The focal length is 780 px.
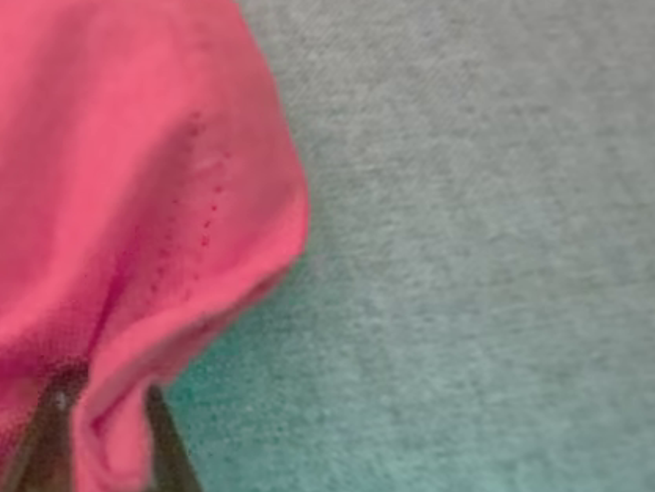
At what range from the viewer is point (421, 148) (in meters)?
0.125

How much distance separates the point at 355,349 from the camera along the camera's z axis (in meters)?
0.105

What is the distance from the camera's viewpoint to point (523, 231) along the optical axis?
121 mm

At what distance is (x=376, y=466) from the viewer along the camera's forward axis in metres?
0.098

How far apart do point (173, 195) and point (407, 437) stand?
0.042 m

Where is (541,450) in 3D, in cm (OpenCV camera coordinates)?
(2.5, 2.5, 10.4)

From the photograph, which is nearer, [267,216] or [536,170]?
[267,216]

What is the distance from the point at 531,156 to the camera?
128mm

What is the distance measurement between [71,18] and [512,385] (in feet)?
0.247

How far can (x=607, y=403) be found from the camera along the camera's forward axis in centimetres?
11.0

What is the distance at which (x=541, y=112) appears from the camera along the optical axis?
133 millimetres

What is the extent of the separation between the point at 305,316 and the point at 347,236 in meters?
0.014

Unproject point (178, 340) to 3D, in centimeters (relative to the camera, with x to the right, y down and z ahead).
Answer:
(-1.8, 1.1, 9.4)

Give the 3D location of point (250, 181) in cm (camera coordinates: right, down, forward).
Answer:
(-1.0, -0.8, 10.3)

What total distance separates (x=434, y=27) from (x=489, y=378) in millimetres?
60

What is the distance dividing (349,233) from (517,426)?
3.3 centimetres

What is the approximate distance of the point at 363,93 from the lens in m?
0.128

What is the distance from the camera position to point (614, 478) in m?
0.105

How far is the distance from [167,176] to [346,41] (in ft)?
0.155
